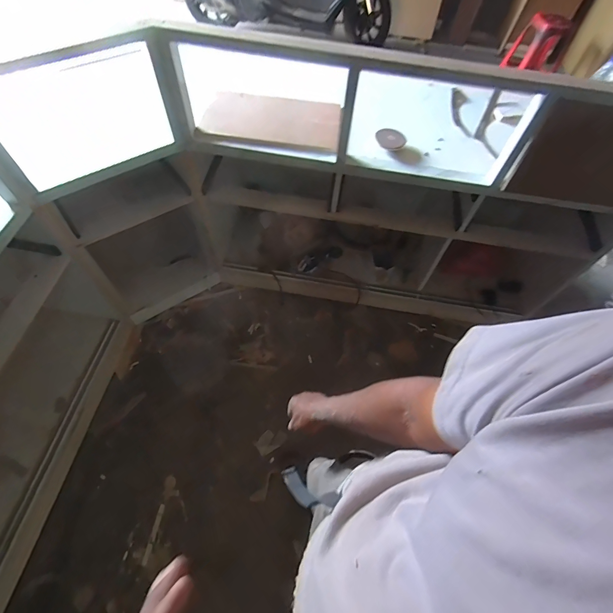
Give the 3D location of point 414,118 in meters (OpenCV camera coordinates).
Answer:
(0.357, -0.618, 1.162)

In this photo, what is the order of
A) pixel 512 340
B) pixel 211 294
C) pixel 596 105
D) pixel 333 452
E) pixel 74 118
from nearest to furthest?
pixel 512 340
pixel 596 105
pixel 74 118
pixel 333 452
pixel 211 294

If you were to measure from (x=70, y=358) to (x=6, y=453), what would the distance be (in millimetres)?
381

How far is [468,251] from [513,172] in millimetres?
625

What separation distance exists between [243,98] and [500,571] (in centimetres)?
133.8

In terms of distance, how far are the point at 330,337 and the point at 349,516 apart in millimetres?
1195

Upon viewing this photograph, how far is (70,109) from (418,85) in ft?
3.29

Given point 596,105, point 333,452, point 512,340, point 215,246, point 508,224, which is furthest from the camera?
point 215,246

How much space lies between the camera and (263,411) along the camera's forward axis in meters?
1.46

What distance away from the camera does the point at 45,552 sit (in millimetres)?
1192

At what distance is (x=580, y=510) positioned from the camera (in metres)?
0.17

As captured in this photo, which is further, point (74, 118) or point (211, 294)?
point (211, 294)

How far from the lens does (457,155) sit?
1165 millimetres

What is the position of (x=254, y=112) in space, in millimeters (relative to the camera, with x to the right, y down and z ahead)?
(-173, -643, 1171)

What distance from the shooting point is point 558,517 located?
0.17 metres

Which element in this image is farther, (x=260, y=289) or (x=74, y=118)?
(x=260, y=289)

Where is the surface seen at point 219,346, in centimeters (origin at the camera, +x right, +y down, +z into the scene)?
(-38.1, 17.8, 155.1)

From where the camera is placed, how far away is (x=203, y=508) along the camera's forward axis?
127.8 centimetres

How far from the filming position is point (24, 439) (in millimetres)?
1244

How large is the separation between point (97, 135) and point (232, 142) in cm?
37.4

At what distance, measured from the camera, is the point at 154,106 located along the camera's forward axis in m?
1.01

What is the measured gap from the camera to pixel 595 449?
17.1 centimetres

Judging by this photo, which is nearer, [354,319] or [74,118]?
[74,118]
